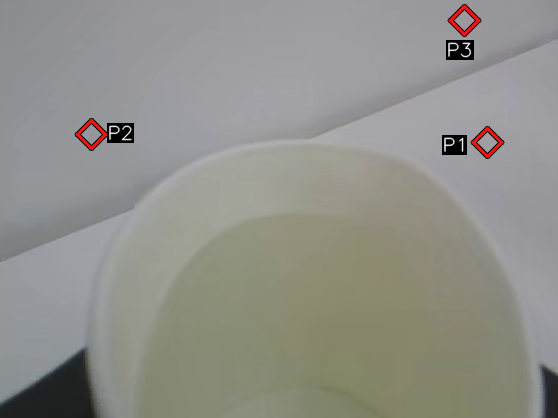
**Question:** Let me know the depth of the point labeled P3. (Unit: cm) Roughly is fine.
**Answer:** It's about 57 cm away.

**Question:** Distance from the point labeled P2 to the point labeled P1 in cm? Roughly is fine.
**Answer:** I get 36 cm.

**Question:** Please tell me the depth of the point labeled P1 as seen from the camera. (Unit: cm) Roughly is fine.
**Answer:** Approximately 50 cm.

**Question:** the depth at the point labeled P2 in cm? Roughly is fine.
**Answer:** Depth: 36 cm.

